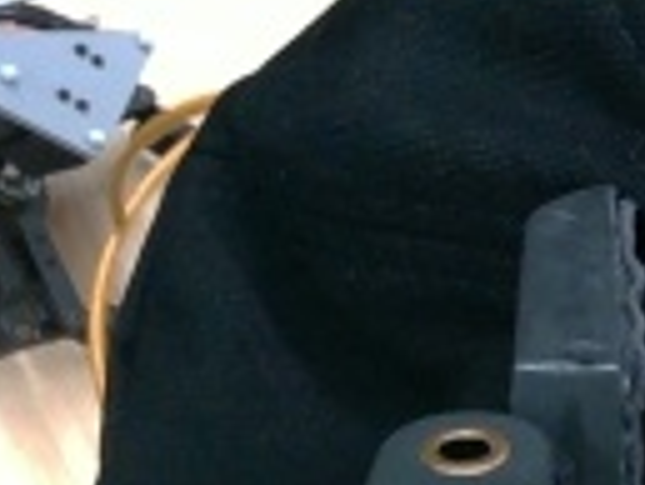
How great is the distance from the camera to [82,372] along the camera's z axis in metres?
0.50

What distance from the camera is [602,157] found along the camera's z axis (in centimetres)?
10.4

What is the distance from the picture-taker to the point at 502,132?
112 millimetres

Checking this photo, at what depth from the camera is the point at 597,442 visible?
0.248 ft

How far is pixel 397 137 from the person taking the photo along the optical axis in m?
0.12

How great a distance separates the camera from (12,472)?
18.79 inches

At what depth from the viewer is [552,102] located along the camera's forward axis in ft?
0.36
